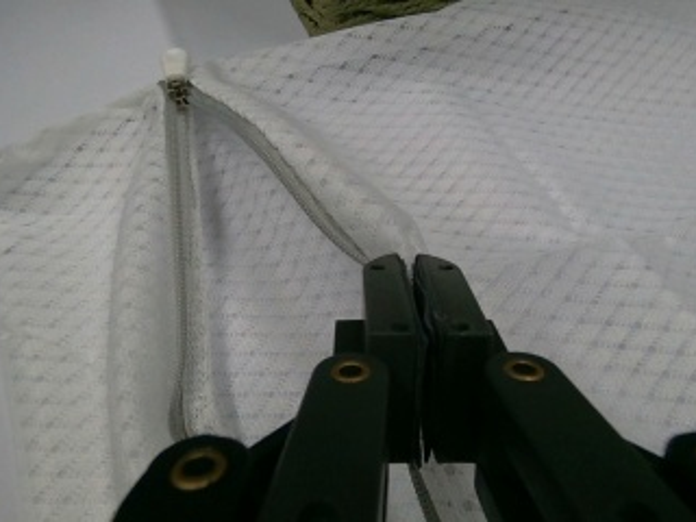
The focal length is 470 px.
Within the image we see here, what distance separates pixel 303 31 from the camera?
20.9cm

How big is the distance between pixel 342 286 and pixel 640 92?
6.23 inches

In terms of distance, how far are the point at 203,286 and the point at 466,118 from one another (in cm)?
11.7

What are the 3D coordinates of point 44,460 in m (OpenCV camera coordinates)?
(-0.082, 0.054, 0.130)

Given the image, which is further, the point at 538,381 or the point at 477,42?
the point at 477,42

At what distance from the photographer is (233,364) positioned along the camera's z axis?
0.135 metres

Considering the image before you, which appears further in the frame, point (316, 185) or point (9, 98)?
point (9, 98)

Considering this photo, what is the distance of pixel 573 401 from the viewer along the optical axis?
0.061m

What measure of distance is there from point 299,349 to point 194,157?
8.2cm

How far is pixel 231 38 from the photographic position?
0.684 feet

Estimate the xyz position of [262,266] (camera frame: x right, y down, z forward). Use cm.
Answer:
(-2.8, 0.2, 15.5)

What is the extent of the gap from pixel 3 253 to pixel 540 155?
7.60 inches

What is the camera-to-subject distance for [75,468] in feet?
0.365

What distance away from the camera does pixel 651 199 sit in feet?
0.586

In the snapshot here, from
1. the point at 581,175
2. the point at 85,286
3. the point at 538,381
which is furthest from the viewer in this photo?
the point at 581,175

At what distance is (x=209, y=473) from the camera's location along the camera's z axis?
0.055 meters

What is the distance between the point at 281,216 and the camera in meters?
0.159

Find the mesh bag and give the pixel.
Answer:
[579, 196]
